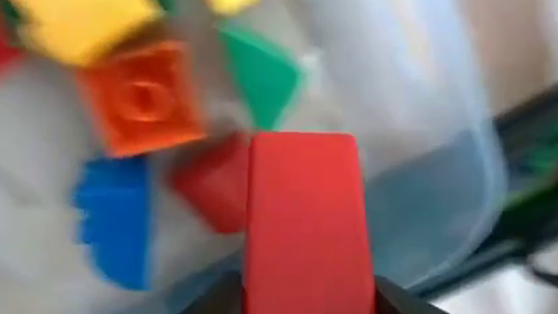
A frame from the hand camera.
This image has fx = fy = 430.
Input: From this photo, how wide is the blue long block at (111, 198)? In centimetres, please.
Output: about 2.4 cm
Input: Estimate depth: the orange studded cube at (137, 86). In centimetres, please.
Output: about 13.2 cm
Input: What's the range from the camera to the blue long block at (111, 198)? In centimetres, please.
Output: about 14.8 cm
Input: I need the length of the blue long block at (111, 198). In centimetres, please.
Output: about 4.7 cm
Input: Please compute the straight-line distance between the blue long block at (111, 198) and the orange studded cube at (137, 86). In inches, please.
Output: about 1.6 in
